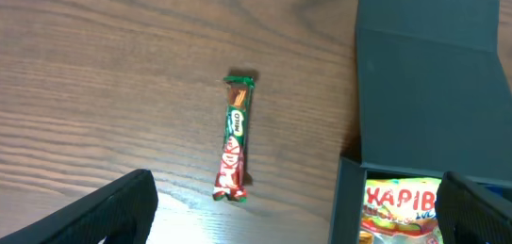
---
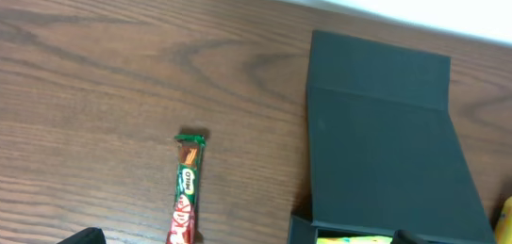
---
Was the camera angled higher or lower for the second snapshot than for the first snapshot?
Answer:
higher
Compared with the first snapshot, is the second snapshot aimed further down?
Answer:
no
